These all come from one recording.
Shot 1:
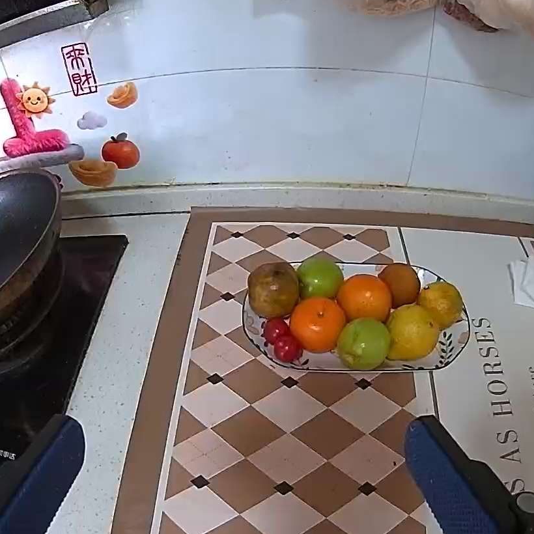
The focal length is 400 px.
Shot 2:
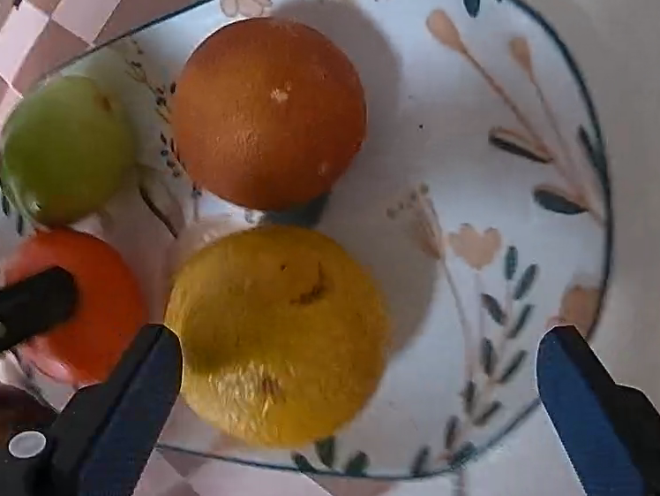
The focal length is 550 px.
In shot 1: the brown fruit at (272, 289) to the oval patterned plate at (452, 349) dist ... 0.221 meters
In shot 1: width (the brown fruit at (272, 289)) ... 0.057 meters
